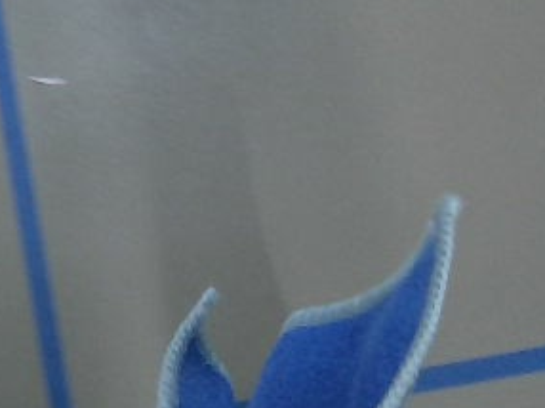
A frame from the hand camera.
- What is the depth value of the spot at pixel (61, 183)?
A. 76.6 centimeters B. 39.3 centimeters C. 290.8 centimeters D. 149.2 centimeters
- B. 39.3 centimeters
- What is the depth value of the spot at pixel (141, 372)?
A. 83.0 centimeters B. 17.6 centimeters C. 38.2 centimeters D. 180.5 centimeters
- C. 38.2 centimeters
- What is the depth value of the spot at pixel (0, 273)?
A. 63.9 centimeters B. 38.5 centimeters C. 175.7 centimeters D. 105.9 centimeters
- B. 38.5 centimeters
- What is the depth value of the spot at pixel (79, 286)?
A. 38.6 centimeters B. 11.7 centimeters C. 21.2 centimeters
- A. 38.6 centimeters
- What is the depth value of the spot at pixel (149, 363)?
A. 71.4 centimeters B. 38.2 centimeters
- B. 38.2 centimeters
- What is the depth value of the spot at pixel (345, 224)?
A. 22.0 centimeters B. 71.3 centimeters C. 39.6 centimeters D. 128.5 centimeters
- C. 39.6 centimeters
